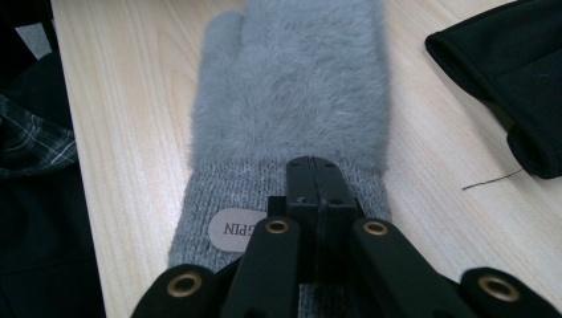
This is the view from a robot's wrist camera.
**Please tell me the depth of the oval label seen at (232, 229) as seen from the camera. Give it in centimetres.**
9.1

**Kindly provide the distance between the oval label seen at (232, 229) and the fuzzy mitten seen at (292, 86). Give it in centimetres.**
7.3

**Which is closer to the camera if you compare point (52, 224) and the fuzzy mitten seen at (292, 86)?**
fuzzy mitten seen at (292, 86)

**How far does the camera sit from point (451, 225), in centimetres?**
12.1

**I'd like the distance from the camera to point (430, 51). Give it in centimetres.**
15.6

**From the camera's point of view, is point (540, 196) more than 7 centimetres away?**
yes

